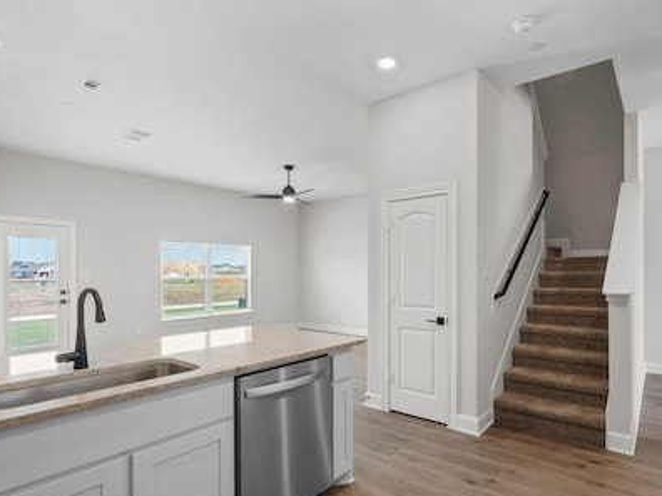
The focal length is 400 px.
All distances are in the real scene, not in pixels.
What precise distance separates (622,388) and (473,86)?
2636 mm

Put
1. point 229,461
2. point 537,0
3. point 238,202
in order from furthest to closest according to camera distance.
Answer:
point 238,202
point 537,0
point 229,461

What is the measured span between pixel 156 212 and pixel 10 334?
2.62 m

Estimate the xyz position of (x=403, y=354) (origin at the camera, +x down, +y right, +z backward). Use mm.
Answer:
(1011, 707, -3643)

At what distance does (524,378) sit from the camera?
3.36 m

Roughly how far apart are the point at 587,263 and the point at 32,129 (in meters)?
6.68

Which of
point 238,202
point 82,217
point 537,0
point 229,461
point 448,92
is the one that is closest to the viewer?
point 229,461

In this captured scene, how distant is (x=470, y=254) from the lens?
327 cm

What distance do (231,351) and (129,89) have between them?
9.58 ft

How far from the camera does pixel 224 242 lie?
830cm

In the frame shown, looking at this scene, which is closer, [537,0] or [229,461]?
[229,461]

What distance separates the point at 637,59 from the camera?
3.02 m

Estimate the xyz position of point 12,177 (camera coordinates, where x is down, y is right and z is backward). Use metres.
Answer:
(-0.89, -4.12, -6.00)

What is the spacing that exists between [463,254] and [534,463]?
166 centimetres

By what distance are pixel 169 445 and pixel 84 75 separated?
3384 millimetres

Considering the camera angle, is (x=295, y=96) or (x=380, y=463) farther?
(x=295, y=96)

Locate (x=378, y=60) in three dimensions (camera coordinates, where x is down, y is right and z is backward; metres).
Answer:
(-1.46, 0.41, -3.26)

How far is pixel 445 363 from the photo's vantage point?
131 inches

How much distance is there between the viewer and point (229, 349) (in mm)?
2298

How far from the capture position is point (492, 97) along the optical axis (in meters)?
3.55

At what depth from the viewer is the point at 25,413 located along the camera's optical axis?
1.34 metres

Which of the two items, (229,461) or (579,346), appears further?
(579,346)

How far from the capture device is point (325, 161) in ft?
20.2
